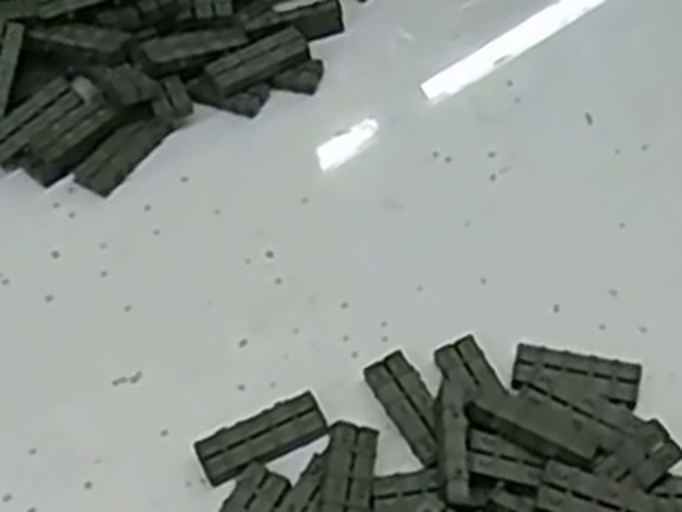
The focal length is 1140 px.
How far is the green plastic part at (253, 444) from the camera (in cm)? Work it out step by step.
Edge pixels: (200, 466), (321, 411)
True size ≈ 3.3 cm
Size in the image = √((321 - 200)² + (466 - 411)²) = 133 px
Depth = focal length × true size / size in the image = 1140 × 3.3 / 133 = 28.3 cm
